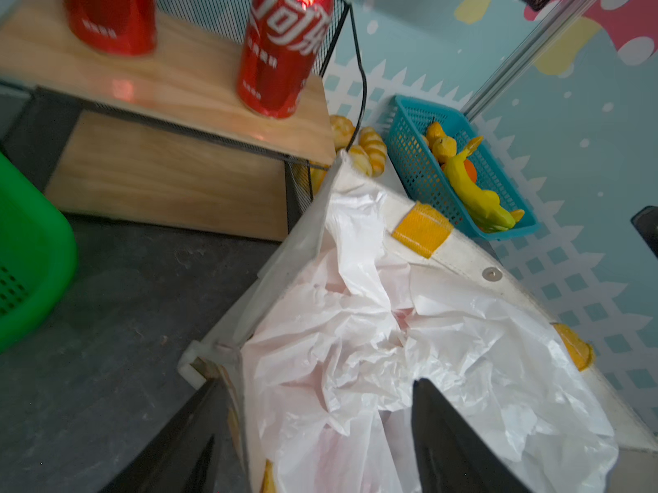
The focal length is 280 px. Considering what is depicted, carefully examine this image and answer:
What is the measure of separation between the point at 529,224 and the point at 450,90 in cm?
34.3

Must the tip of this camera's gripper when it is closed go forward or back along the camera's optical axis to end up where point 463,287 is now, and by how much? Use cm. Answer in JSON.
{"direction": "forward", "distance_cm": 13.8}

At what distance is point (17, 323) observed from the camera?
17.8cm

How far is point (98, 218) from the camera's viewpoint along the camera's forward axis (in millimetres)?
315

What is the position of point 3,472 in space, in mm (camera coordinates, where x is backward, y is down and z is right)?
(-208, 165, -254)

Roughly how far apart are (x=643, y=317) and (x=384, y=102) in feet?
2.065

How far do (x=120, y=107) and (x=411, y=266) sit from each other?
10.46 inches

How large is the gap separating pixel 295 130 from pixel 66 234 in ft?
0.726

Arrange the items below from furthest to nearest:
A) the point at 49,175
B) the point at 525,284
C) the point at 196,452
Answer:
1. the point at 525,284
2. the point at 49,175
3. the point at 196,452

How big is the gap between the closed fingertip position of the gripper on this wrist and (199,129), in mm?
234

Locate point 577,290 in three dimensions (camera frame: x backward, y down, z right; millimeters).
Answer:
(-611, 86, 522)

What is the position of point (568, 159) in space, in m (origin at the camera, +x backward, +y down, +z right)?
(-0.603, -0.173, 0.504)

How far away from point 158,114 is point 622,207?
0.766 meters

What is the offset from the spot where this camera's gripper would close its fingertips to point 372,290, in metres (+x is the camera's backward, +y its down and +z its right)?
(-0.116, -0.017, 0.038)

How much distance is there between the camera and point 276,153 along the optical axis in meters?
0.278

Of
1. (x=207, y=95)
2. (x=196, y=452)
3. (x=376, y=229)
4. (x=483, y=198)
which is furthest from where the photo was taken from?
(x=483, y=198)

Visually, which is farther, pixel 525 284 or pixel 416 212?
pixel 525 284

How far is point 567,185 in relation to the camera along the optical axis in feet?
1.997

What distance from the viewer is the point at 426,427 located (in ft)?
0.276

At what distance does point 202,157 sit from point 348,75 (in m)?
0.327

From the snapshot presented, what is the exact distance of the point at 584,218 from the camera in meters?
0.591

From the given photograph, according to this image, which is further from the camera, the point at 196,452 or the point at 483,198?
the point at 483,198

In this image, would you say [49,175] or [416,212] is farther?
[49,175]

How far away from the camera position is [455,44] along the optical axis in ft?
1.851

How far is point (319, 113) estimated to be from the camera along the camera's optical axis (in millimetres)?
329

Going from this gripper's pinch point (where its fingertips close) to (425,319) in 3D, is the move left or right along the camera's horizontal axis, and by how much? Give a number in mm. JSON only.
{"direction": "right", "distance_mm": 83}

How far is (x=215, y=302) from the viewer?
0.337 m
